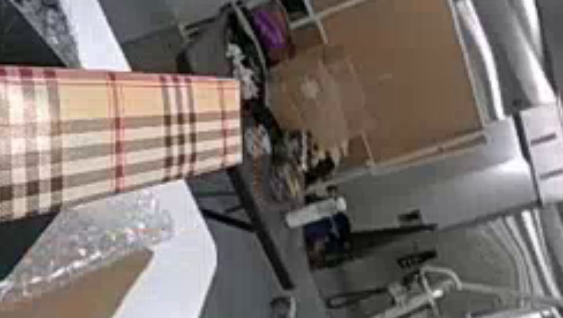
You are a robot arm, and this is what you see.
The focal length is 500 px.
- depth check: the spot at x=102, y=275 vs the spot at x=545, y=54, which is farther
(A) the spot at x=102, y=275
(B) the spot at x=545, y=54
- B
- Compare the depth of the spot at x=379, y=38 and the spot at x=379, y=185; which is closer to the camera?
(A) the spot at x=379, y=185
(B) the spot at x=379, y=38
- B
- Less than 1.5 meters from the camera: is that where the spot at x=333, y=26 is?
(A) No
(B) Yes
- A
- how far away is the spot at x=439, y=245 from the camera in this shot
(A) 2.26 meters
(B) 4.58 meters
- B
